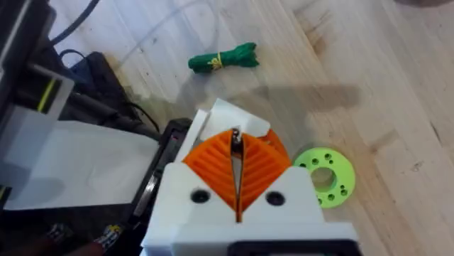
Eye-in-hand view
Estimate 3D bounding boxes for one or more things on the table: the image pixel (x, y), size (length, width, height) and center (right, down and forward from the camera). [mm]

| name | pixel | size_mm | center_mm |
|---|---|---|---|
| green bundled cloth | [244, 55] | [95, 32, 28] | [-5, -97, 376] |

